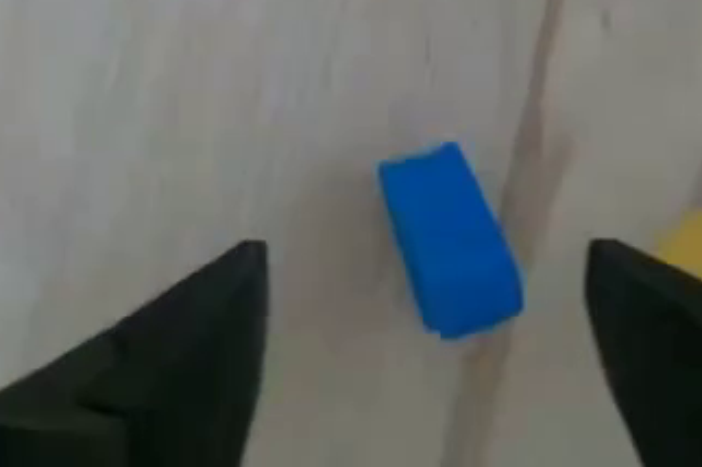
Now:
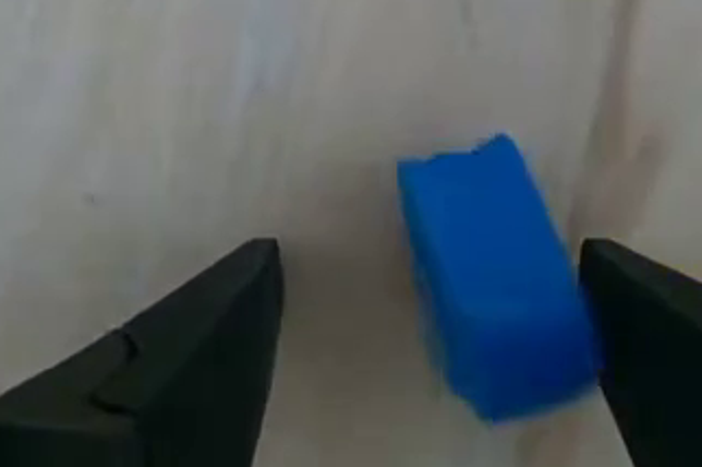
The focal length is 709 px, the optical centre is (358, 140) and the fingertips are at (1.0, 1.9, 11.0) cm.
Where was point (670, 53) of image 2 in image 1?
[576, 85]
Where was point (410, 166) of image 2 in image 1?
[387, 167]
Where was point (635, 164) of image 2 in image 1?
[551, 160]
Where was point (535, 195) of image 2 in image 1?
[475, 185]
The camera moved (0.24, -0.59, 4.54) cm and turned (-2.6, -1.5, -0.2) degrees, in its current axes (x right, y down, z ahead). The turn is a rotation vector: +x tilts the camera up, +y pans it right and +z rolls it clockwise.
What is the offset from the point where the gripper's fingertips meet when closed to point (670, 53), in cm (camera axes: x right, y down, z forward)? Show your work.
Same point in image 1: (576, 85)
Lens distortion: small
Without the rotation = (576, 85) rotated by (2.6, 1.5, 0.2) degrees = (598, 53)
Disparity in x = 598 − 670 = -72 px
Pixels from centre = 598 − 358 = 240 px
Depth = (focal length × move right − pixels from centre × move ahead) / disparity = (709 × 0.24 − 240 × 4.54) / (-72) = (170.16 − 1089.6) / (-72) = -919.44 / (-72) = 12.8 cm
Right of the camera = (x − centre x) × depth / focal length = (670 − 358) × 12.8 / 709 = 5.6 cm
Down from the camera = (y − centre y) × depth / focal length = (53 − 140) × 12.8 / 709 = -1.6 cm
Offset = (right, down, depth) − fingertips = (5.6, -1.6, 12.8) − (1.0, 1.9, 11.0) = (4.6, -3.5, 1.8) cm
Between the fingers? no
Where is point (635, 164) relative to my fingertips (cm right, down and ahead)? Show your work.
Same point in image 1: (551, 160)
Lens distortion: small
Without the rotation = (551, 160) rotated by (2.6, 1.5, 0.2) degrees = (571, 129)
Disparity in x = 571 − 635 = -64 px
Pixels from centre = 571 − 358 = 213 px
Depth = (focal length × move right − pixels from centre × move ahead) / disparity = (709 × 0.24 − 213 × 4.54) / (-64) = (170.16 − 967.02) / (-64) = -796.86 / (-64) = 12.5 cm
Right of the camera = (x − centre x) × depth / focal length = (635 − 358) × 12.5 / 709 = 4.9 cm
Down from the camera = (y − centre y) × depth / focal length = (164 − 140) × 12.5 / 709 = 0.4 cm
Offset = (right, down, depth) − fingertips = (4.9, 0.4, 12.5) − (1.0, 1.9, 11.0) = (3.9, -1.5, 1.5) cm
Between the fingers? no
